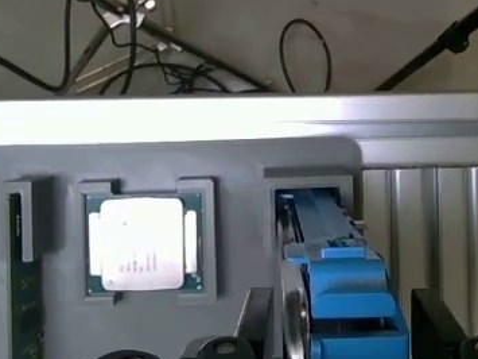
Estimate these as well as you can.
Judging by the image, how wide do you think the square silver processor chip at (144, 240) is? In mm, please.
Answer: Approx. 49mm.
